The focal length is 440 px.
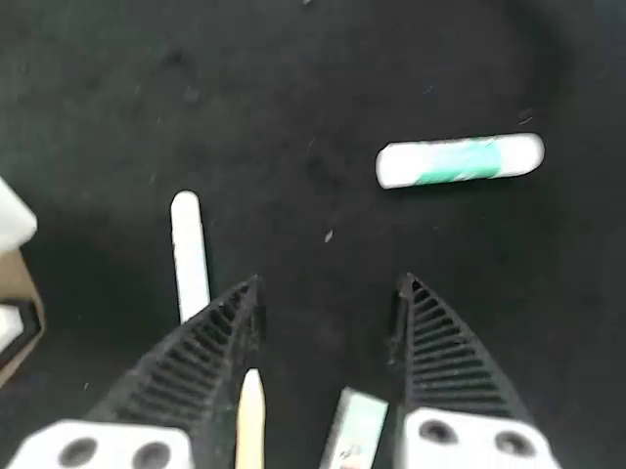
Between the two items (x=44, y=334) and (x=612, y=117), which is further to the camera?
(x=612, y=117)

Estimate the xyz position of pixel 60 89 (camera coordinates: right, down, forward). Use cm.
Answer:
(-11.6, -6.6, 21.0)

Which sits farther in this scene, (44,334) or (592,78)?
(592,78)

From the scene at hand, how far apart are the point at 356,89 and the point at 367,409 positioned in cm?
16.0

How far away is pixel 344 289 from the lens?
0.217m

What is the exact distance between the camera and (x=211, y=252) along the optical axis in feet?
0.685

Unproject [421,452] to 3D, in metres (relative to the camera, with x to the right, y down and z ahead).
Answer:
(0.019, 0.036, 0.073)

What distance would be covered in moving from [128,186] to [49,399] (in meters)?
0.097

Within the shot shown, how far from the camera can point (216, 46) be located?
0.228m

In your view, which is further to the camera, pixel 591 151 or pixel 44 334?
pixel 591 151

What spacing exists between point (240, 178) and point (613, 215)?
209mm

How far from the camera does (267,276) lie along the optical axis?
0.211 m

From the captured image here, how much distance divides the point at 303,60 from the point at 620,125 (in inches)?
7.57

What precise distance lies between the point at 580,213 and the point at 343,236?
0.448 ft

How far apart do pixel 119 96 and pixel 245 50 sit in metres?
0.067

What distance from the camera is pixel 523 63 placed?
26.0cm

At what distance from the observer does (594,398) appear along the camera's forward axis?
229 millimetres

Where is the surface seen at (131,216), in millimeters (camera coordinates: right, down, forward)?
(-81, -6, 205)

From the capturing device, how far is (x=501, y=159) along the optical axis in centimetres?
23.5

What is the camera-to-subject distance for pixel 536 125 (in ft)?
0.831

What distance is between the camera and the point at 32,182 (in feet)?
0.656
